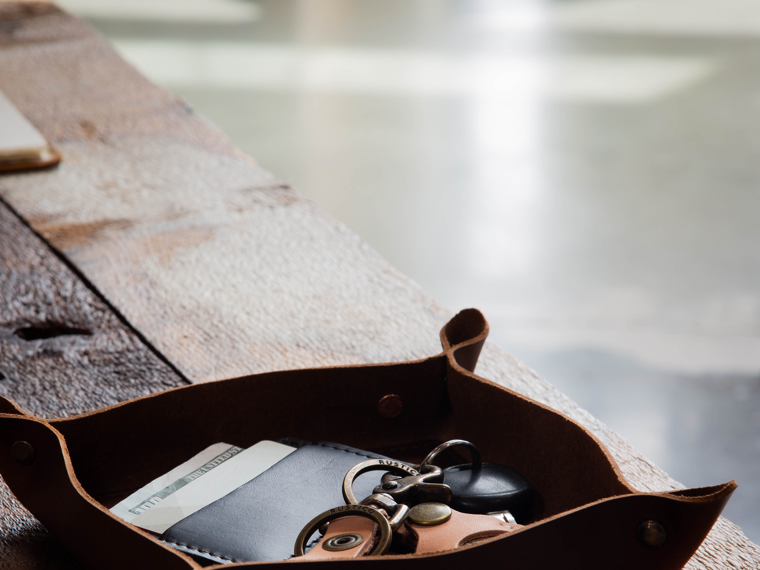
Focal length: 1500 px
<question>Estimate how far the metal keychain hardware at (386, 499) lies from the metal key ring at (343, 512) in the physical scene. (Unit: inches) Format: JSON</question>
<answer>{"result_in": 0.7}</answer>
<question>Tell me how far into the scene the folded dollar bill sits, measured from the camera. (Unit: inches) Format: JSON</question>
<answer>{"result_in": 19.4}</answer>
<question>For this image, determine the depth of the metal key ring at (343, 512). (Unit: inches) Format: JSON</question>
<answer>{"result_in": 17.4}</answer>
<question>Which is closer to the camera if you compare the metal keychain hardware at (386, 499) and point (334, 331)? Format: JSON</question>
<answer>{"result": "metal keychain hardware at (386, 499)"}</answer>
<question>Are the camera and point (101, 309) separated by more than 10 in? Format: JSON</question>
<answer>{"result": true}</answer>
<question>What depth does the camera see point (537, 547) at in inches? Format: JSON</question>
<answer>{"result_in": 16.7}</answer>
<question>Point (149, 504) is how far from the camera in inches? Format: JSON</question>
<answer>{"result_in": 19.0}</answer>
<question>Report the point-to-point distance between point (149, 504) and the folded dollar bill at (198, 483). (Unit: inches) Format: JSON</question>
<answer>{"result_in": 0.8}</answer>
